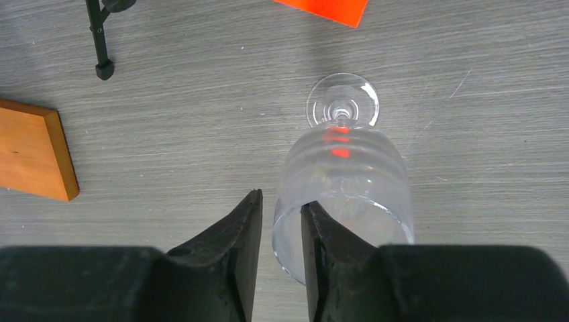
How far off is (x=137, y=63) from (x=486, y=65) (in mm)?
315

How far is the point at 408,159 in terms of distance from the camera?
0.29m

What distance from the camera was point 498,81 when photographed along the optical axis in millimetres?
240

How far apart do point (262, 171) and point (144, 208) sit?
179 millimetres

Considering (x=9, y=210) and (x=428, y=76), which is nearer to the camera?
(x=428, y=76)

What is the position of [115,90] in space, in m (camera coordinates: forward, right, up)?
(0.302, -0.179, 0.075)

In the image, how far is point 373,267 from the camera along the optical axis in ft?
0.14

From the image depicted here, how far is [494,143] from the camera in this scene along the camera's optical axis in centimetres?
26.5

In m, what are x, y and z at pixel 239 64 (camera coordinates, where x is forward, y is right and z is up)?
(0.268, -0.043, 0.090)

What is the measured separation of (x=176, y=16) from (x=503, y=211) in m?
0.37

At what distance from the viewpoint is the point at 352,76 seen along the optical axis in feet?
0.84

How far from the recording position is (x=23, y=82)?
0.32m

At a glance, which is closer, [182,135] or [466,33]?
[466,33]

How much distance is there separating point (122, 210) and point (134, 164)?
0.09 meters

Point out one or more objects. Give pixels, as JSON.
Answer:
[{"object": "clear glass", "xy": [342, 167]}]

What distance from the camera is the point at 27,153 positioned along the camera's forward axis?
34.0cm

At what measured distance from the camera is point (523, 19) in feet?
0.71

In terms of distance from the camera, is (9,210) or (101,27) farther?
(9,210)
